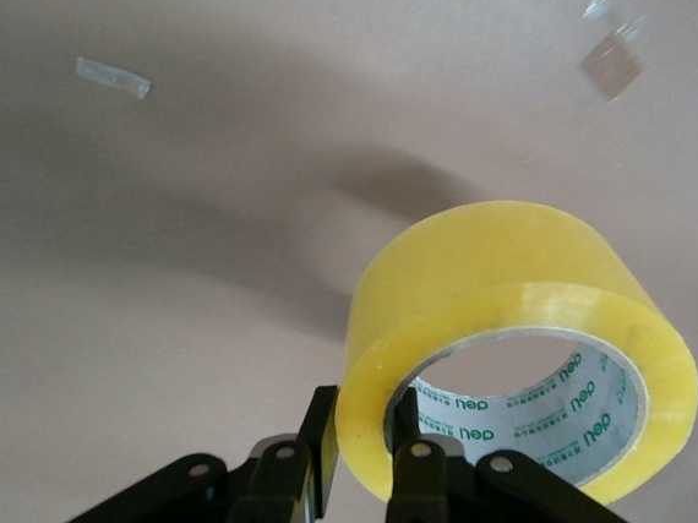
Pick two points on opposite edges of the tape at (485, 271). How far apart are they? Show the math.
Actual size ≈ 9.4 cm
Edges: (347, 348), (689, 354)
Size in the image = sqrt((689 - 347)^2 + (354 - 348)^2) = 342 px
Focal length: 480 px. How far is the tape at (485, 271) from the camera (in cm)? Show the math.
Distance from the camera = focal length * actual size / size in the image = 480 * 9.4 / 342 = 13.2 cm
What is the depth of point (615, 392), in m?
0.154
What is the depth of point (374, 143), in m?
0.252
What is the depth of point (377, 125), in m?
0.248
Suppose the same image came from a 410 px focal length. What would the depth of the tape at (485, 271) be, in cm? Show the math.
Distance from the camera = focal length * actual size / size in the image = 410 * 9.4 / 342 = 11.3 cm
